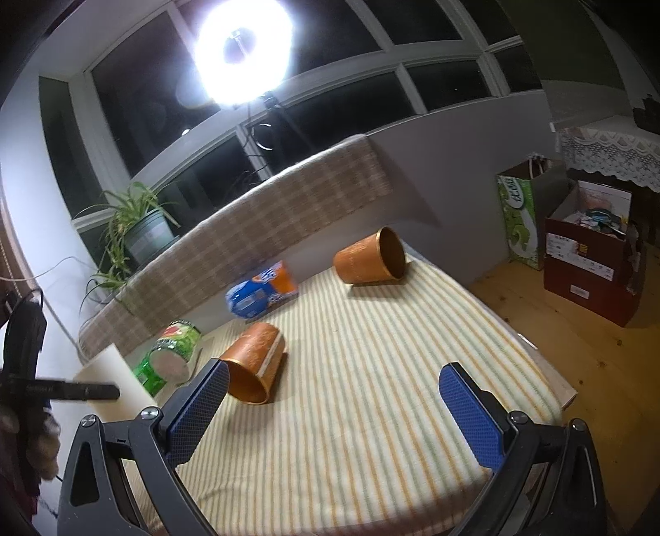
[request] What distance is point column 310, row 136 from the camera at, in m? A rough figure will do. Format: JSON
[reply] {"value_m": 1.07}
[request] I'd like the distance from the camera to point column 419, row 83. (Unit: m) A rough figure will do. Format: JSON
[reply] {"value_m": 0.99}
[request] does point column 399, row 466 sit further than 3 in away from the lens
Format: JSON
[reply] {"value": true}
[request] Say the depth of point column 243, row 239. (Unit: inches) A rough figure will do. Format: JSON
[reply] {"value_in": 18}
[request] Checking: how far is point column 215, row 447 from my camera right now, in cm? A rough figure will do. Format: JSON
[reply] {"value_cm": 23}
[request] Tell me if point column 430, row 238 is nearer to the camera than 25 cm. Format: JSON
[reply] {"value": false}
